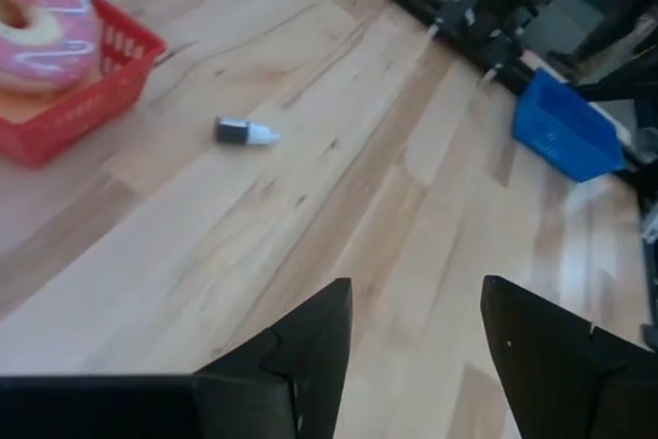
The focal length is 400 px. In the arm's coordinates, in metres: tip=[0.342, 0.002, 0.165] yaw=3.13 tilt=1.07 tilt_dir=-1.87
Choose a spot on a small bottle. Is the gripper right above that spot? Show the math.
Small bottle: pixel (239, 132)
Going straight down, the gripper lands at: (269, 414)
Offset right in the picture ≈ -0.065 m
Offset up in the picture ≈ 0.193 m
Picture right, in the arm's axes = (cos(yaw), sin(yaw)) = (cos(3.13), sin(3.13)) = (-1.000, 0.012)
Picture up, in the arm's axes = (-sin(yaw), cos(yaw)) = (-0.012, -1.000)
Move = offset right × picture right + offset up × picture up = -0.065 × (-1.000, 0.012) + 0.193 × (-0.012, -1.000) = (0.063, -0.194) m
New position = tip + move = (0.342, 0.002) + (0.063, -0.194) = (0.405, -0.192) m
Distance to move = √(0.063² + (-0.194)²) = 0.204 m
Lined up (within 0.02 m)? 0.204 ≥ 0.02, so no
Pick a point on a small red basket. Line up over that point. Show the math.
Small red basket: pixel (33, 140)
Going straight down, the gripper lands at: (269, 414)
Offset right in the picture ≈ -0.164 m
Offset up in the picture ≈ 0.118 m
Picture right, in the arm's axes = (cos(yaw), sin(yaw)) = (cos(3.13), sin(3.13)) = (-1.000, 0.012)
Picture up, in the arm's axes = (-sin(yaw), cos(yaw)) = (-0.012, -1.000)
Move = offset right × picture right + offset up × picture up = -0.164 × (-1.000, 0.012) + 0.118 × (-0.012, -1.000) = (0.163, -0.120) m
New position = tip + move = (0.342, 0.002) + (0.163, -0.120) = (0.505, -0.118) m
Distance to move = √(0.163² + (-0.120)²) = 0.202 m
Lined up already (within 0.02 m)? 0.202 ≥ 0.02, so no
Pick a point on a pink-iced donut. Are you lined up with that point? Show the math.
Pink-iced donut: pixel (44, 50)
Going straight down, the gripper lands at: (269, 414)
Offset right in the picture ≈ -0.170 m
Offset up in the picture ≈ 0.154 m
Picture right, in the arm's axes = (cos(yaw), sin(yaw)) = (cos(3.13), sin(3.13)) = (-1.000, 0.012)
Picture up, in the arm's axes = (-sin(yaw), cos(yaw)) = (-0.012, -1.000)
Move = offset right × picture right + offset up × picture up = -0.170 × (-1.000, 0.012) + 0.154 × (-0.012, -1.000) = (0.168, -0.156) m
New position = tip + move = (0.342, 0.002) + (0.168, -0.156) = (0.510, -0.154) m
Distance to move = √(0.168² + (-0.156)²) = 0.229 m
Lined up (within 0.02 m)? 0.229 ≥ 0.02, so no
